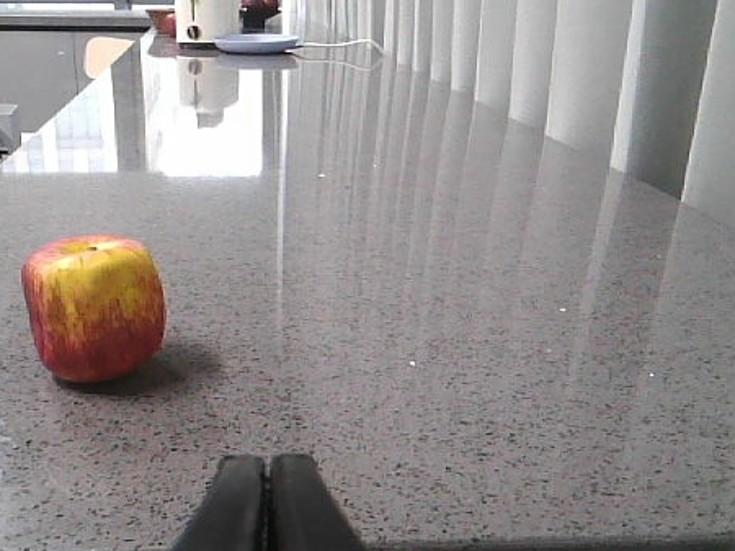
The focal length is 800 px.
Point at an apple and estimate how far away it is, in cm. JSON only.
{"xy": [93, 290], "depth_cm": 37.5}
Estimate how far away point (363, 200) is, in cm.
70.1
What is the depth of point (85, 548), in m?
0.287
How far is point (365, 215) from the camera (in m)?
0.661
